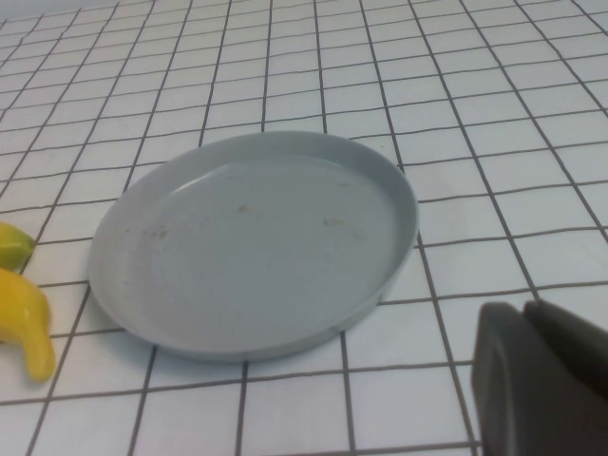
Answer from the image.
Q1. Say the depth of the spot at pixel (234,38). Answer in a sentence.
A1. The spot at pixel (234,38) is at a depth of 64.9 centimeters.

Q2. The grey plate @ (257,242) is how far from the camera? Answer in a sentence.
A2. The depth at the grey plate @ (257,242) is 36.6 centimeters.

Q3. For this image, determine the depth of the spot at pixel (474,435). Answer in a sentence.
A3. The estimated depth of the spot at pixel (474,435) from the camera is 25.7 centimeters.

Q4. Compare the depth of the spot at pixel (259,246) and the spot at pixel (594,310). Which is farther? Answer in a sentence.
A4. For the spot at pixel (259,246) versus the spot at pixel (594,310), the deeper object is the spot at pixel (259,246).

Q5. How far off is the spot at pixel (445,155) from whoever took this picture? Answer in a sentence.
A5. From the viewpoint of this photo, the spot at pixel (445,155) is 42.5 centimeters away.

